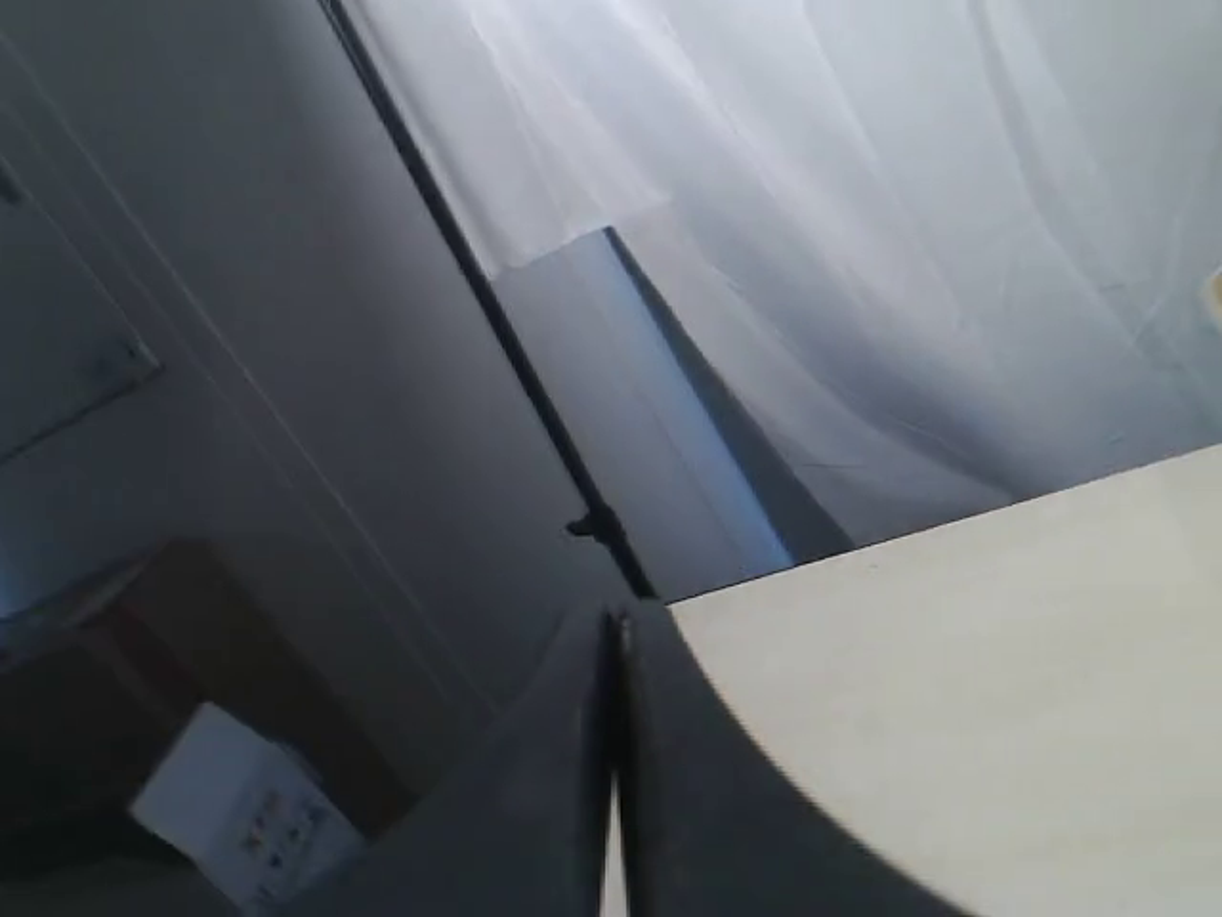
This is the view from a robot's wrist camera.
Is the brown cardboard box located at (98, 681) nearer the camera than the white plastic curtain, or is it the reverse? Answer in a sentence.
Of the brown cardboard box located at (98, 681) and the white plastic curtain, the camera is closer to the white plastic curtain.
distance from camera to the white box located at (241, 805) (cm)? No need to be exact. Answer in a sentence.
The range from the camera to the white box located at (241, 805) is 130 cm.
